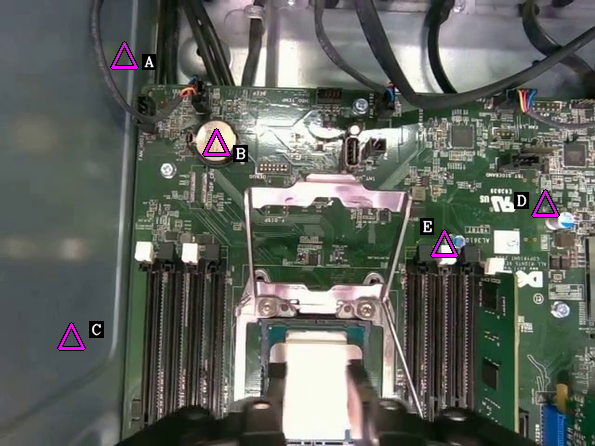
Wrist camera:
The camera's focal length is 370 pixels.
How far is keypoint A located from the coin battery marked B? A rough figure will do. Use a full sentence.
The Euclidean distance from keypoint A to the coin battery marked B measures 58 mm.

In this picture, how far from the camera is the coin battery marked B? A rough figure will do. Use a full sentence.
The coin battery marked B lies at roughly 176 mm from the camera.

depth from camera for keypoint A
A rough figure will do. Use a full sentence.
From where the picture was taken, keypoint A is about 170 mm away.

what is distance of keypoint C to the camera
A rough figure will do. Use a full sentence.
Seen from the camera, keypoint C lies at a depth of 136 mm.

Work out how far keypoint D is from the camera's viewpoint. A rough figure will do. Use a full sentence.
From the lens, keypoint D is about 184 mm away.

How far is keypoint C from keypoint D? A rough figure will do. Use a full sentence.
From keypoint C to keypoint D it is 221 mm.

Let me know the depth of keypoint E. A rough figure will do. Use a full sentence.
From the lens, keypoint E is about 181 mm away.

